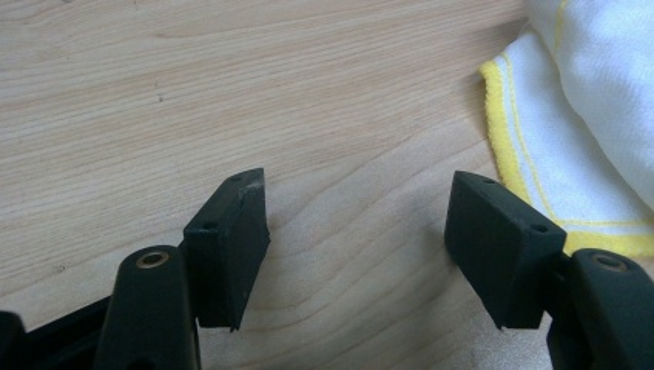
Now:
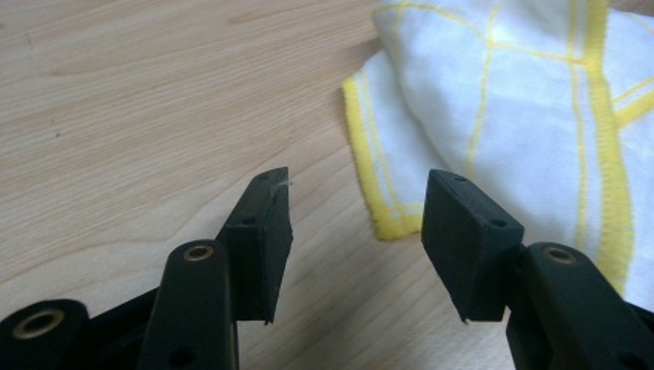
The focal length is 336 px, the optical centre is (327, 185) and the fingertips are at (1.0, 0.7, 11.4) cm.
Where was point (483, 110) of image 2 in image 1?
out of view
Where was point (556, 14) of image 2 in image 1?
out of view
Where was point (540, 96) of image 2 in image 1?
out of view
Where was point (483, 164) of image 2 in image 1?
out of view
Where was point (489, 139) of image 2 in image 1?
out of view
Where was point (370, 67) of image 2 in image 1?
[516, 51]
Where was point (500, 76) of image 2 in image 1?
out of view
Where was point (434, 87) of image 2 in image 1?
[619, 77]
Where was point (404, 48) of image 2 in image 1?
[579, 28]
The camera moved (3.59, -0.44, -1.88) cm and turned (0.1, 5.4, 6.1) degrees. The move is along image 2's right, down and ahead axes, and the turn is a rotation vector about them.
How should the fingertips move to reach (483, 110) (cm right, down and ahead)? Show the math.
Match in image 1: out of view, so can't triangulate
Estimated depth ≈ 12.7 cm
Right of the camera = (x - centre x) × depth / focal length = (483 - 327) × 12.7 / 336 = 5.9 cm
Down from the camera = (y - centre y) × depth / focal length = (110 - 185) × 12.7 / 336 = -2.8 cm
Offset = (right, down, depth) - fingertips = (5.9, -2.8, 12.7) - (1.0, 0.7, 11.4) = (4.9, -3.5, 1.3) cm
Between the fingers? no
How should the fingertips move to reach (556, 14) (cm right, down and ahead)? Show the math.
Match in image 1: out of view, so can't triangulate
Estimated depth ≈ 14.7 cm
Right of the camera = (x - centre x) × depth / focal length = (556 - 327) × 14.7 / 336 = 10.0 cm
Down from the camera = (y - centre y) × depth / focal length = (14 - 185) × 14.7 / 336 = -7.5 cm
Offset = (right, down, depth) - fingertips = (10.0, -7.5, 14.7) - (1.0, 0.7, 11.4) = (9.0, -8.2, 3.3) cm
Between the fingers? no
